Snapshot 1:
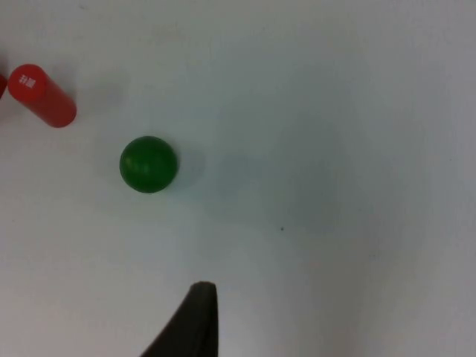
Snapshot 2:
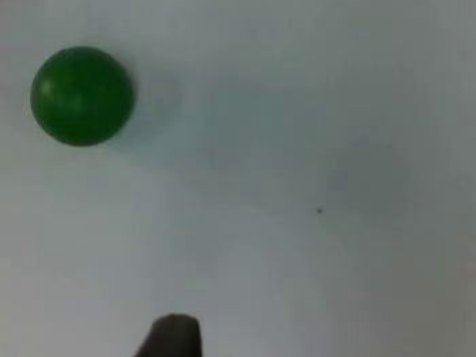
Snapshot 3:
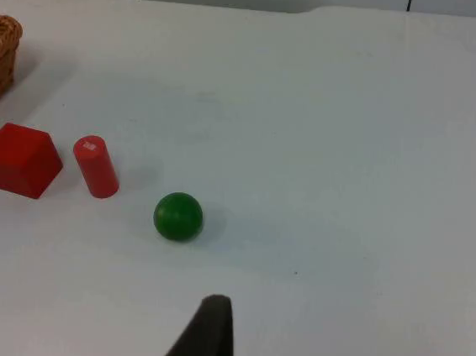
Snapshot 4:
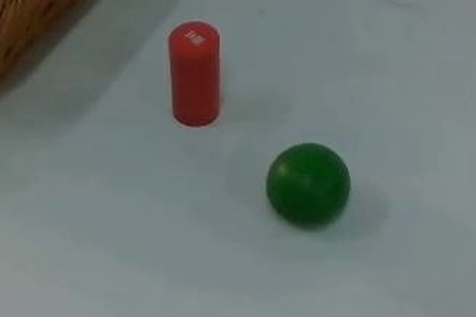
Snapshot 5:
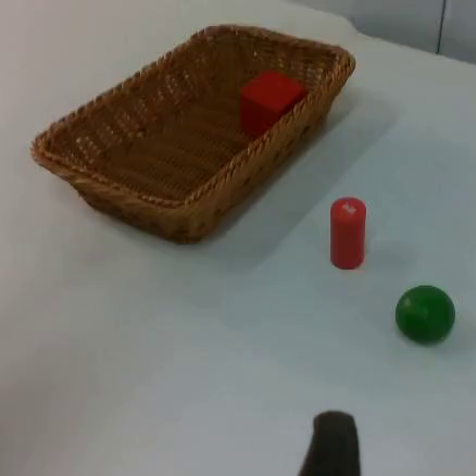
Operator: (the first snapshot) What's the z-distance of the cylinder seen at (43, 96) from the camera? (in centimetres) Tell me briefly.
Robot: The cylinder seen at (43, 96) lies at roughly 33.3 cm from the camera.
